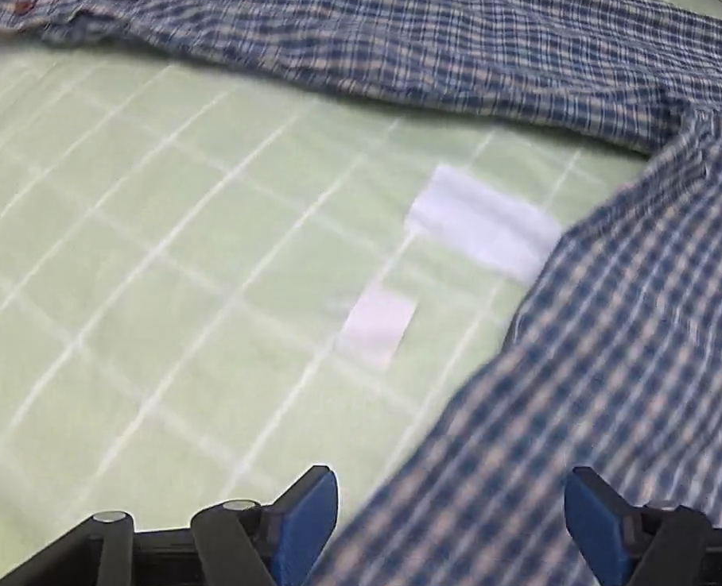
[request] Distance from camera: which is greater, point column 491, row 480 or point column 69, row 170?
[reply] Point column 69, row 170
[request] Distance from camera: which is greater, point column 651, row 455 or point column 538, row 221?
[reply] Point column 538, row 221
[request] Tell me the distance from the camera to point column 588, row 123. (in centimeters)
[reply] 26.0 centimeters
[request] 10 centimeters: is point column 6, row 117 farther than that from the camera?
[reply] Yep
[request] Tell me the distance from the viewpoint to point column 617, row 147. (in centimeters)
[reply] 26.5 centimeters
[request] Point column 617, row 147 from point column 69, row 170, distance? (in centimeters)
[reply] 25.3 centimeters
[request] Point column 538, row 221 from point column 651, row 455, distance? (in centimeters)
[reply] 10.4 centimeters
